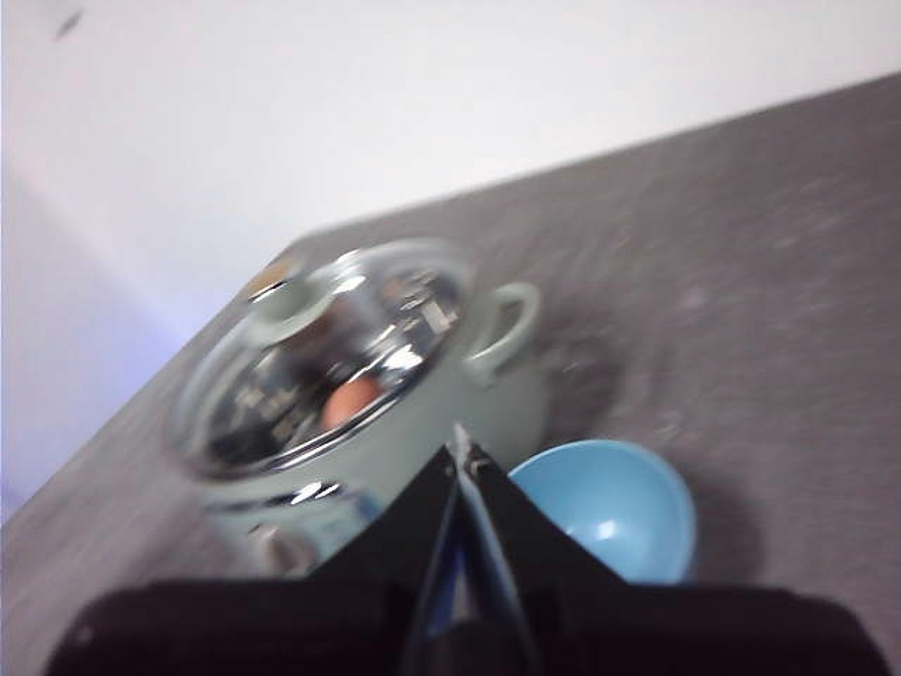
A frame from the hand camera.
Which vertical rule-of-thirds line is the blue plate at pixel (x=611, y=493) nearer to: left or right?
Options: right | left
right
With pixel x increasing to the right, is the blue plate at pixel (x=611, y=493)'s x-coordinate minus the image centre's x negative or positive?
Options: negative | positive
positive
